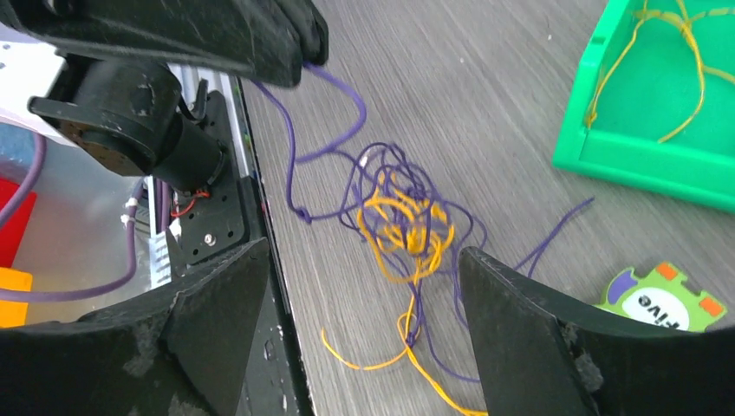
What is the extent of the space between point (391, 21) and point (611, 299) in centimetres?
32.2

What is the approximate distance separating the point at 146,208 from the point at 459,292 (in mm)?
347

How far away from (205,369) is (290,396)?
8.25 inches

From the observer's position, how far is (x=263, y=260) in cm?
14.3

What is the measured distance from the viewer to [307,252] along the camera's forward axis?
0.319 metres

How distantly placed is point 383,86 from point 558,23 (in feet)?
0.518

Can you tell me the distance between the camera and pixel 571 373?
0.222 feet

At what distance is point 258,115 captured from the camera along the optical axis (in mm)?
403

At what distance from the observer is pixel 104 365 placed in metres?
0.058

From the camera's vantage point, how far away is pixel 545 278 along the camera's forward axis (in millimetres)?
248

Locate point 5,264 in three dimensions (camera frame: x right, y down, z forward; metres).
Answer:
(-0.438, 0.067, 0.447)

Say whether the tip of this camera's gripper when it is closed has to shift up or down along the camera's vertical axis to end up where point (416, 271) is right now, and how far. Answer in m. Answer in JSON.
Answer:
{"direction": "down", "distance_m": 0.030}

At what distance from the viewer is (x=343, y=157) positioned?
0.342 meters

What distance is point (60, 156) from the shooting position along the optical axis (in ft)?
1.664

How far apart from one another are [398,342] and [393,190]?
11.9 cm

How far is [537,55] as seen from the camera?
31.1 centimetres

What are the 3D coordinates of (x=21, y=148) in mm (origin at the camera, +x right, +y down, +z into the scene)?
(-463, -81, 493)

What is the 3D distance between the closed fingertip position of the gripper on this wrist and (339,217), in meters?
0.173

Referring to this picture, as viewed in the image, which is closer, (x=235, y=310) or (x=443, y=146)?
(x=235, y=310)

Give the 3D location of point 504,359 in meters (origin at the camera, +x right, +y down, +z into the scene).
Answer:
(0.036, 0.040, 0.100)

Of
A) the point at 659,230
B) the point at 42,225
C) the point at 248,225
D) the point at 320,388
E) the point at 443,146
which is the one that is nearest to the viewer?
the point at 659,230

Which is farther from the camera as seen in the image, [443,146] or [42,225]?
[42,225]

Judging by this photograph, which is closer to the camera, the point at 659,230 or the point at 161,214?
the point at 659,230

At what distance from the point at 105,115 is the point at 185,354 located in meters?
0.245

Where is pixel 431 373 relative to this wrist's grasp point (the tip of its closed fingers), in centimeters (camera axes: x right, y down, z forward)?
(4.5, 9.4, 10.2)

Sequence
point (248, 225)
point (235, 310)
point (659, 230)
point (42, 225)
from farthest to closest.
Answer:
point (42, 225) → point (248, 225) → point (659, 230) → point (235, 310)

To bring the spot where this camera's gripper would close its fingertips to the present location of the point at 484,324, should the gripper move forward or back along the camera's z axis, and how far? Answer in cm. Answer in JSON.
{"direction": "back", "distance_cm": 3.2}
